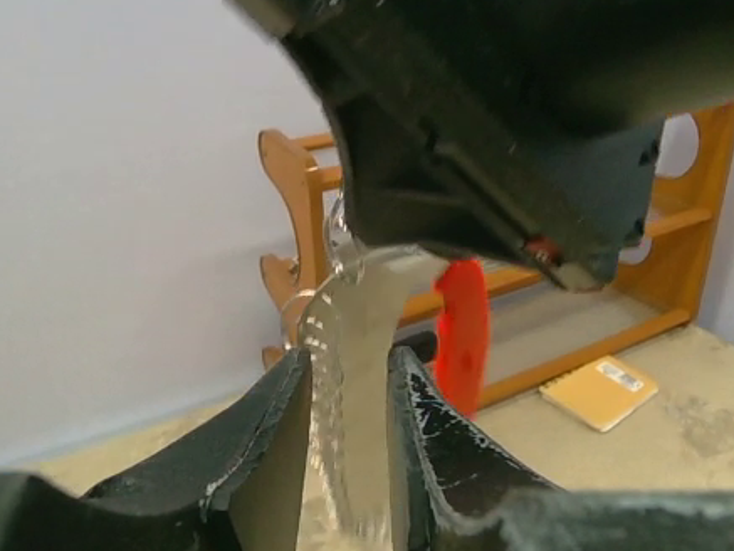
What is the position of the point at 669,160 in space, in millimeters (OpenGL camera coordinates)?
(371, 141, -784)

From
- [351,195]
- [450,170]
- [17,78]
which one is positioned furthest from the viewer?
[17,78]

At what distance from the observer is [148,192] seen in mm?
631

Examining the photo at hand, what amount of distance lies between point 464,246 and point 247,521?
10.9cm

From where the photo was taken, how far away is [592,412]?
0.66 meters

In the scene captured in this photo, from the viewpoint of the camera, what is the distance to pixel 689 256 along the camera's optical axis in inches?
29.92

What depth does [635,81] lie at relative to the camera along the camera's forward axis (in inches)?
3.61

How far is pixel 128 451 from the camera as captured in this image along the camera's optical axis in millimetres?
660

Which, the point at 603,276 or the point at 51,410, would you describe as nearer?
the point at 603,276

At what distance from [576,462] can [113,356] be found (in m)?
0.47

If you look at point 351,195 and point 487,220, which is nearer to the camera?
point 487,220

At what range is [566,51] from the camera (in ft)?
0.30

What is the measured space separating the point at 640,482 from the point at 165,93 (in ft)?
1.84

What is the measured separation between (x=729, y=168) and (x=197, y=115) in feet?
1.84

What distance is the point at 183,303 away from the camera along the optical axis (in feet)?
2.28

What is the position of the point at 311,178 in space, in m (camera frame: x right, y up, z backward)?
(-0.040, 0.070, -0.472)

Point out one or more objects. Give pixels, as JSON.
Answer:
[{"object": "keyring", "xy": [346, 449]}]

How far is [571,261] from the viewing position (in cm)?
12.6
